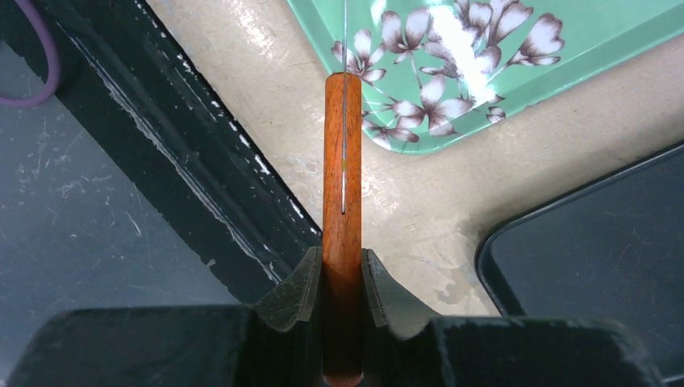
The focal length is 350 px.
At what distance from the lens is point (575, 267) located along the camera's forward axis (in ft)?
0.904

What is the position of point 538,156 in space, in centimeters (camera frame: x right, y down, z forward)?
(13.5, -3.0, 24.7)

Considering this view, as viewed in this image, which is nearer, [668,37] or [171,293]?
[668,37]

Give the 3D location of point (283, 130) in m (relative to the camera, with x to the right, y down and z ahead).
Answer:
(-0.050, -0.052, 0.268)

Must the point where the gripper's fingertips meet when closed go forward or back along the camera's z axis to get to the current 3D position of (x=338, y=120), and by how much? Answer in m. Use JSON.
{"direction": "back", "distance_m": 0.020}

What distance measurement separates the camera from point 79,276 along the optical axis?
357 mm

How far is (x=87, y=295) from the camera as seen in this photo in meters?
0.368

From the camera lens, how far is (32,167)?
30.9 cm

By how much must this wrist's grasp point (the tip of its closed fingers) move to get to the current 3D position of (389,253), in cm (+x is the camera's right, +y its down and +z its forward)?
(3.7, 2.1, 15.1)

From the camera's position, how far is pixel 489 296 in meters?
0.278

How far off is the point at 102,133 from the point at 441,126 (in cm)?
27.1

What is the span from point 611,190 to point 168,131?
33.6cm

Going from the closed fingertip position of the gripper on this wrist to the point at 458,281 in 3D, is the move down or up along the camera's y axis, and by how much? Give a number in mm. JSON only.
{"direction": "down", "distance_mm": 46}

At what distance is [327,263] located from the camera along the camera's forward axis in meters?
0.122

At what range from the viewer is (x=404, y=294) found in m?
0.095

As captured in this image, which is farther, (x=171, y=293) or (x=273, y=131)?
(x=171, y=293)

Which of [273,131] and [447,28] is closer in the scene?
[447,28]

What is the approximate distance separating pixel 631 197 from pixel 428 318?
25.2 centimetres

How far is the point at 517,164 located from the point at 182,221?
0.278m

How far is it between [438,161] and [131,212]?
0.271 m

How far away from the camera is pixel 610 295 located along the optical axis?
11.09 inches

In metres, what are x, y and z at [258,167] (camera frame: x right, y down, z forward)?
(-0.072, -0.025, 0.281)

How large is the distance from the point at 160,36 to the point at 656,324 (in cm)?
45.0

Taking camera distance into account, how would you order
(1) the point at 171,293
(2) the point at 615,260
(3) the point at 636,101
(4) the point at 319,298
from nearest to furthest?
1. (4) the point at 319,298
2. (3) the point at 636,101
3. (2) the point at 615,260
4. (1) the point at 171,293

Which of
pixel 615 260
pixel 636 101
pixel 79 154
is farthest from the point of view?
pixel 79 154

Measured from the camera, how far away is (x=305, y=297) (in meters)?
0.090

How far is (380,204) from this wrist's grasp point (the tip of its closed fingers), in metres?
0.138
